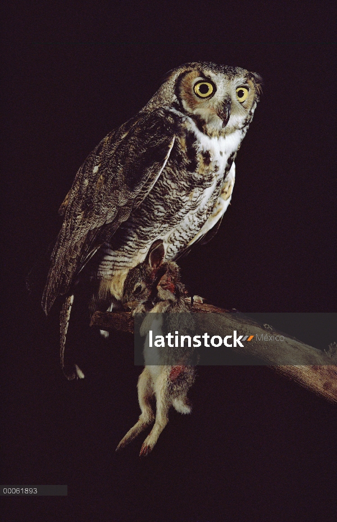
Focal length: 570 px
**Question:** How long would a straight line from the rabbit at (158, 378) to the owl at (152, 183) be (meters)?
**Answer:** 0.253 m or so.

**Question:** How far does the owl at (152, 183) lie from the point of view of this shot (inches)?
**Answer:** The depth is 29.4 in.

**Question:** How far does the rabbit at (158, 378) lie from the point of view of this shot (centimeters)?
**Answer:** Roughly 72.6 cm from the viewpoint.

